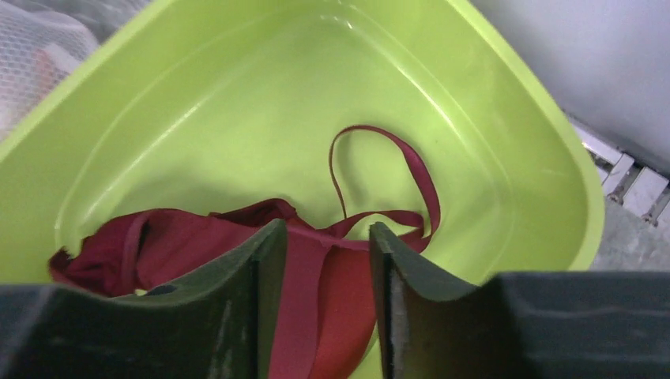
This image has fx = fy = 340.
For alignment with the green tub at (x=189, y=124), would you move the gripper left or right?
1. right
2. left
2
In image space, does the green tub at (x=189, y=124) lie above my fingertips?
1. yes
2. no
1
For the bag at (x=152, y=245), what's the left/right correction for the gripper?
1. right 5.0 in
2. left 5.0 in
2
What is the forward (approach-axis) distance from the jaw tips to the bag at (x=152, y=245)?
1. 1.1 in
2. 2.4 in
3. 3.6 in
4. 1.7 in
4
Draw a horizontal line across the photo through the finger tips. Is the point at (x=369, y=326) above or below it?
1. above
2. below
2
